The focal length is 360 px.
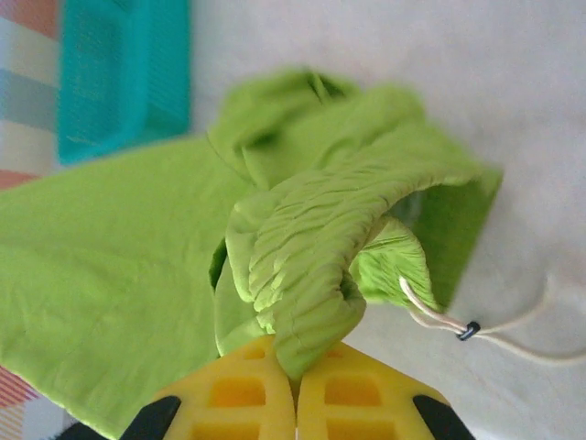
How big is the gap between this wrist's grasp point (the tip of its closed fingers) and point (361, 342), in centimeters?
30.6

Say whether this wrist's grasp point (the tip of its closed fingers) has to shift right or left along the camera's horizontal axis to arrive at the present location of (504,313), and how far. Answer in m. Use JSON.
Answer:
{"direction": "right", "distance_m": 0.181}

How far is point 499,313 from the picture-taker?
30.4cm

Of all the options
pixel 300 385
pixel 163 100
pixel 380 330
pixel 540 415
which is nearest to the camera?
pixel 300 385

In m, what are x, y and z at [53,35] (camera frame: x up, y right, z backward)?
(0.355, -0.450, -0.681)

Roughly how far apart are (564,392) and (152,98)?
53.1cm

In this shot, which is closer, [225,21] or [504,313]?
[504,313]

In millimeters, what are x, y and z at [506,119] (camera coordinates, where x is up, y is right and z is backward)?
(88, 190, -311)

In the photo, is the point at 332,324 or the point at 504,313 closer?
the point at 332,324

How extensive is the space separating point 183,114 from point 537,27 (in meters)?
0.443

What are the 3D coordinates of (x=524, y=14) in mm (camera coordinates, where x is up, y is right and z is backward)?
(179, 204, -309)

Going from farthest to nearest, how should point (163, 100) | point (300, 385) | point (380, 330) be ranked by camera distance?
point (163, 100), point (380, 330), point (300, 385)

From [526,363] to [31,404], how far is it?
0.833m

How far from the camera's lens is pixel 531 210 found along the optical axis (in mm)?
296

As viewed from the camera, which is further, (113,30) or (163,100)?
(113,30)

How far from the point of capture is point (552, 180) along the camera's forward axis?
0.289 metres

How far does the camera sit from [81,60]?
0.639 meters

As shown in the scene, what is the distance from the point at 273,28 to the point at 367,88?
178 mm

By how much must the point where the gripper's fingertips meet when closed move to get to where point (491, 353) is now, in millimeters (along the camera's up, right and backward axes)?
(-78, 172, -213)

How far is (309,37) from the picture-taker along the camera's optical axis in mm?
441

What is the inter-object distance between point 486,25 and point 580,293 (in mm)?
244

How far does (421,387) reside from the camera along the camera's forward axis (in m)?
0.065

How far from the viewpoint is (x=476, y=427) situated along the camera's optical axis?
307 mm

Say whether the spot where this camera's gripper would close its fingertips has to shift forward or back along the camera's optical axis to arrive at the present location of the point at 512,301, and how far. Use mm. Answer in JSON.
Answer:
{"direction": "forward", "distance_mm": 206}

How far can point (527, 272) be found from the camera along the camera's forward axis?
294 mm

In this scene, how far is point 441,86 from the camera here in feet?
1.132

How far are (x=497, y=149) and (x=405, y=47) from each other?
14.4 centimetres
